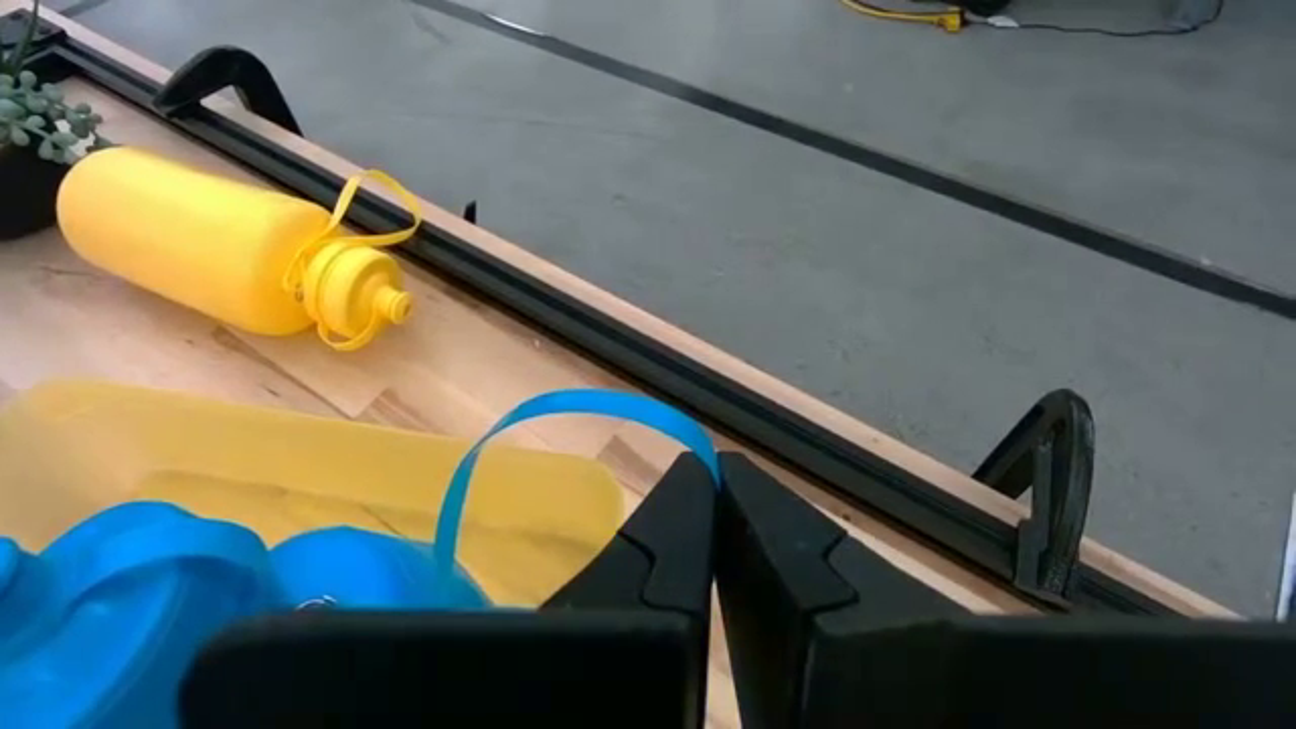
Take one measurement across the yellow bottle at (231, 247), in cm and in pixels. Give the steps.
True span ≈ 18.1 cm
Edges: (64, 232), (395, 263)
Apparent span = sqrt((395 - 64)^2 + (263 - 232)^2) = 332 px
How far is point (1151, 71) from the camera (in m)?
2.05
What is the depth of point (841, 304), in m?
1.51
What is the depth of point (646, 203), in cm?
171.0
